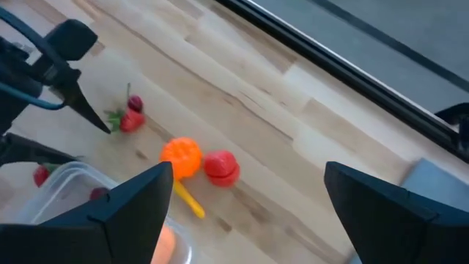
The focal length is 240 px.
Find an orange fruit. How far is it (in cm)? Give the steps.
Location: (181, 152)
Opposite edges: (170, 141), (195, 172)
Apparent span = √((195 - 170)² + (172 - 141)²) = 40 px
Actual span ≈ 4.9 cm
Distance from the camera = focal length × actual span / apparent span = 240 × 4.9 / 40 = 29.4 cm
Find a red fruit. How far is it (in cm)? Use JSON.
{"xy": [41, 173], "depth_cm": 28.5}
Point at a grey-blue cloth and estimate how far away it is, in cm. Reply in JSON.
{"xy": [429, 182], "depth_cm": 31.7}
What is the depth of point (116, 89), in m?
0.351
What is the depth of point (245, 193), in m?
0.313
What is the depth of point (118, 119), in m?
0.307
